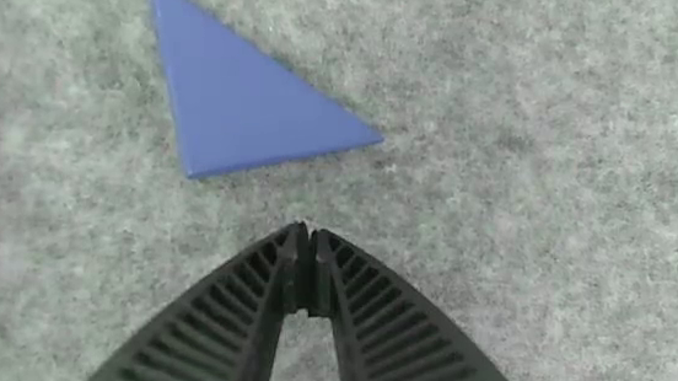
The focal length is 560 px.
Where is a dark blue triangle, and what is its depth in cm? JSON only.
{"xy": [232, 106], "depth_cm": 12.7}
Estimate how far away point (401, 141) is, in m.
0.144
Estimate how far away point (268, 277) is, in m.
0.114
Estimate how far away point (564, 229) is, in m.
0.150
